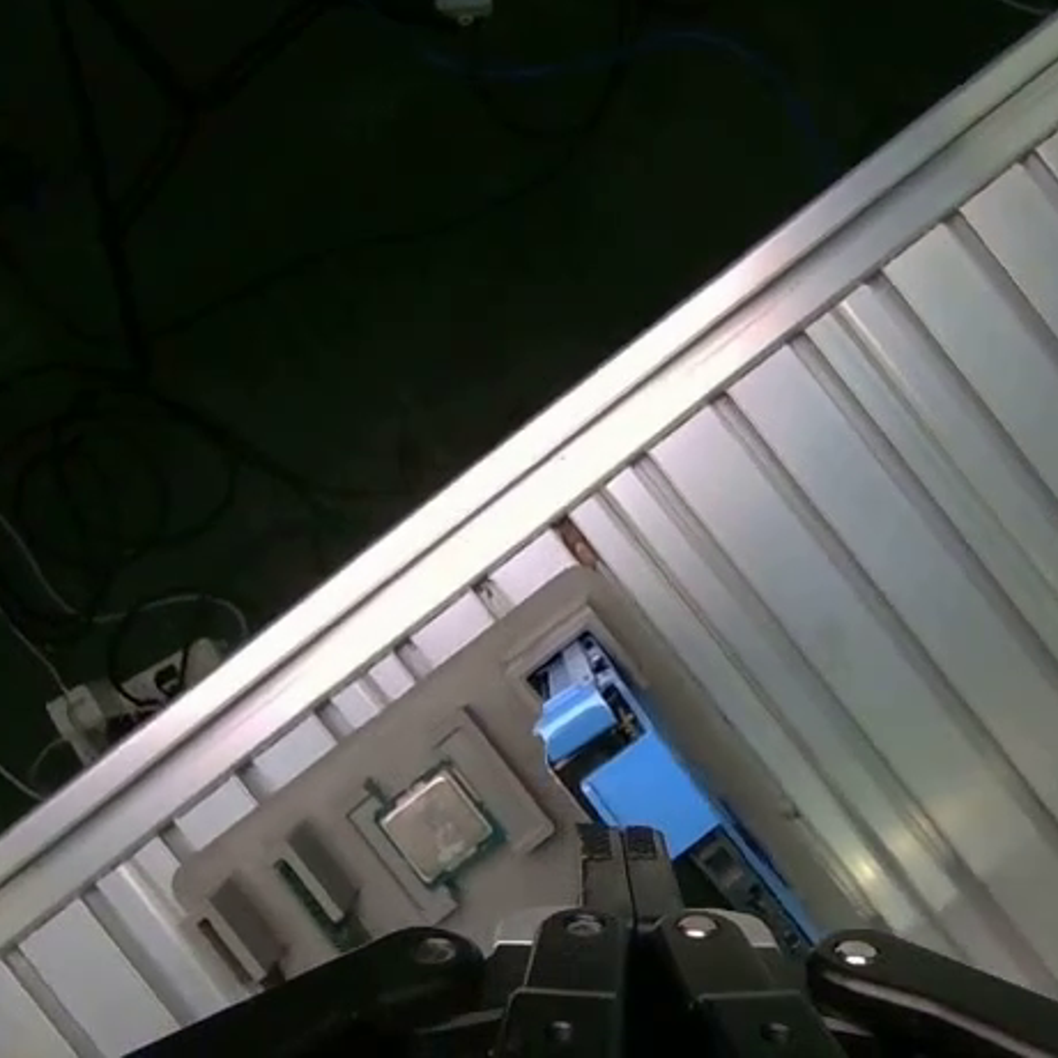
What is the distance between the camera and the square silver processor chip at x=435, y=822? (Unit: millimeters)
around 340mm
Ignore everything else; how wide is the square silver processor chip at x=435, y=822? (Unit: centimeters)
around 3.2cm
